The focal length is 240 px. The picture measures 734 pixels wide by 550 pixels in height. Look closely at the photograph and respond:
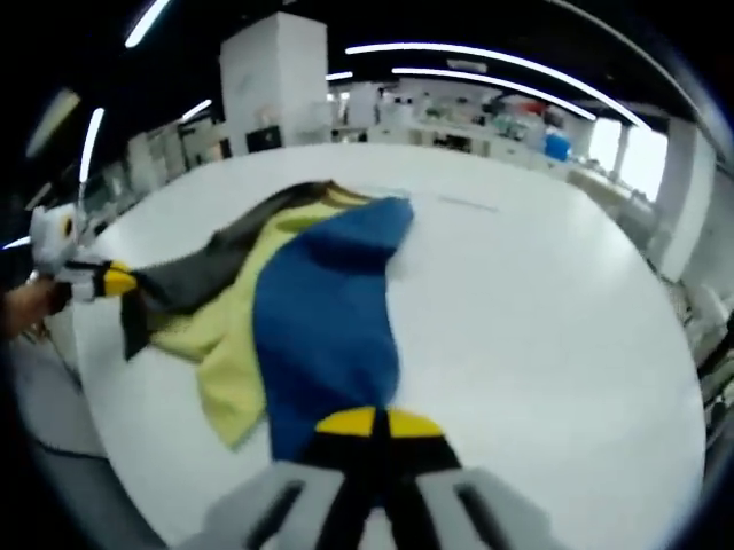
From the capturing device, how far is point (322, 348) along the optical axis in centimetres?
15.0

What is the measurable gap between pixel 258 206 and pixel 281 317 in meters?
0.26

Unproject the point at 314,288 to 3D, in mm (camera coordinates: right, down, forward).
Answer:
(-52, -9, 204)

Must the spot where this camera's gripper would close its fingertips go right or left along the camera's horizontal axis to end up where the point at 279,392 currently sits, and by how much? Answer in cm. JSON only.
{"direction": "left", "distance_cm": 7.2}

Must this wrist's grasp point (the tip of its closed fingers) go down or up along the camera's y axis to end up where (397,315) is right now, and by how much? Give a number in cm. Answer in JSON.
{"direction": "up", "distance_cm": 4.0}

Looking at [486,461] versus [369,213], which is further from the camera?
[369,213]

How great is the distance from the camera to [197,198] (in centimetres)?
55.6

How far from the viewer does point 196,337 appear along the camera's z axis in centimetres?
17.5

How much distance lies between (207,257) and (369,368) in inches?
10.41

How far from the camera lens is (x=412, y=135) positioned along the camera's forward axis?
2.02 metres

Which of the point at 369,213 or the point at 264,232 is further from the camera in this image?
the point at 264,232

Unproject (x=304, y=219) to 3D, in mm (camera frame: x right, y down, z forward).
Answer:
(-96, -108, 307)

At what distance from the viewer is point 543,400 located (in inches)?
5.51

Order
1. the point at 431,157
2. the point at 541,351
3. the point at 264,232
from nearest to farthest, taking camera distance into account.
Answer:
the point at 541,351
the point at 264,232
the point at 431,157

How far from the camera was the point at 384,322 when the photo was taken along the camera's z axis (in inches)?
7.57

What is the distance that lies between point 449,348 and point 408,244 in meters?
0.15

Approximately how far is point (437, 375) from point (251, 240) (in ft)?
0.91

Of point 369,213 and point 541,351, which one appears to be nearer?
point 541,351

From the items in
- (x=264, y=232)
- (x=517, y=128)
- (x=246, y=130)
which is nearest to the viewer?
(x=264, y=232)

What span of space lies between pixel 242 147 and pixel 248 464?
3358 millimetres

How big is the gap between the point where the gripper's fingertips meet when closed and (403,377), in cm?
3.8

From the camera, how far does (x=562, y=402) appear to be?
135 mm

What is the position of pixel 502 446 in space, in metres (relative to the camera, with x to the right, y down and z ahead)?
(0.085, 0.098, 0.121)

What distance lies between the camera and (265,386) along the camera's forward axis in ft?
0.47

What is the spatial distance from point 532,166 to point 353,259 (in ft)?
7.60

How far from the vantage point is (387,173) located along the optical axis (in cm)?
52.8

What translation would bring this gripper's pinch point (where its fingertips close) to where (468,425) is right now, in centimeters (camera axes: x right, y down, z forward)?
(5.1, 3.0, 0.8)
